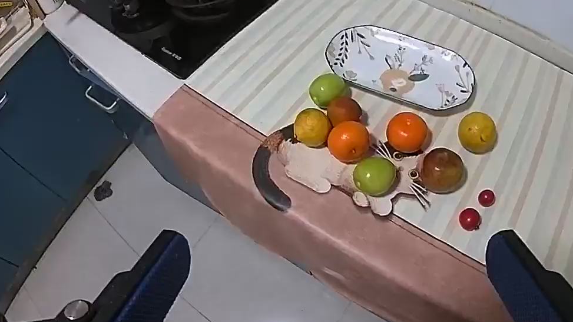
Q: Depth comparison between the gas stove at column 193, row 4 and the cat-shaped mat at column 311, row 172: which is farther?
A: the gas stove
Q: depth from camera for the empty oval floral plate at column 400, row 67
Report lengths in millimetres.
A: around 657 mm
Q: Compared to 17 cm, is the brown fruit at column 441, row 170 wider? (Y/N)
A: N
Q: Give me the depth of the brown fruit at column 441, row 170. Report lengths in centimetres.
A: around 49 cm
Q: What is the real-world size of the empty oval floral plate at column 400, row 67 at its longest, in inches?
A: around 11 in
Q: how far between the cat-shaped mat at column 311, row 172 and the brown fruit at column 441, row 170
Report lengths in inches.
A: around 8 in
